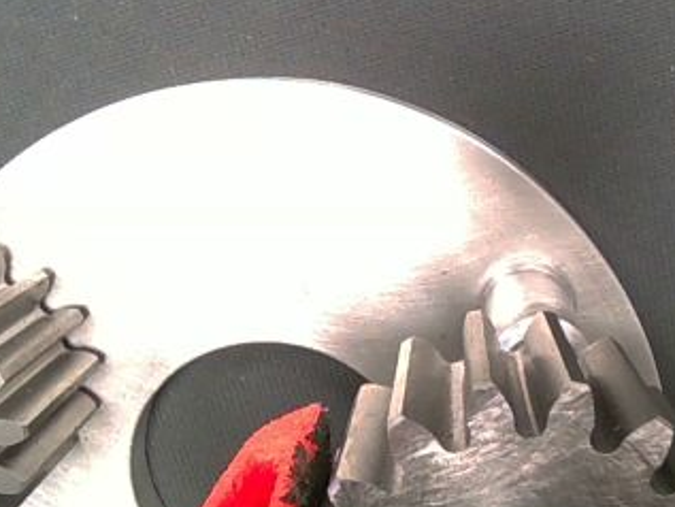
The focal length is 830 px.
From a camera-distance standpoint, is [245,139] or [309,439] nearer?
[309,439]

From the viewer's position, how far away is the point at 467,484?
0.246ft

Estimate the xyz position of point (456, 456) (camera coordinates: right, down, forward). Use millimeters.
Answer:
(11, 19, 75)

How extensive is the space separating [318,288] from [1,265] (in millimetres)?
53

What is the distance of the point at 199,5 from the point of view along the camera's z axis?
0.137 meters

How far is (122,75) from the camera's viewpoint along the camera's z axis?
0.142m

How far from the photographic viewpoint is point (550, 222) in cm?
13.3

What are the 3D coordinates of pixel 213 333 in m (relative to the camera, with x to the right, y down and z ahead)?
(-0.021, 0.014, 0.145)

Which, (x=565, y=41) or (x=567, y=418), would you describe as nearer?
(x=567, y=418)

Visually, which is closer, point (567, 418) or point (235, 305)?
point (567, 418)

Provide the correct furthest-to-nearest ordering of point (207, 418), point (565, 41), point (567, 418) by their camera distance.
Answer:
point (207, 418), point (565, 41), point (567, 418)

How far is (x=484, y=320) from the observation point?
3.95 inches

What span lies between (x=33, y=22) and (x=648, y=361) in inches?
4.69

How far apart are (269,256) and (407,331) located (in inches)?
1.04

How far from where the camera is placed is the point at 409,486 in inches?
2.98

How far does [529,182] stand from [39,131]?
84 mm

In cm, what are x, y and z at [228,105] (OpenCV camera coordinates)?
(-1.7, -2.4, 13.5)

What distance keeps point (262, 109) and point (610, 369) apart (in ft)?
0.242

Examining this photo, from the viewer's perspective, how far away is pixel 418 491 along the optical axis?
76mm

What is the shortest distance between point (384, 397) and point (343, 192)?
0.168ft

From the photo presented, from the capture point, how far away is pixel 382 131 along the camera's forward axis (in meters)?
0.133

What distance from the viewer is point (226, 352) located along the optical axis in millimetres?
151

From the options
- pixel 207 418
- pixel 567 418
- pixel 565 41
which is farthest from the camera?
pixel 207 418
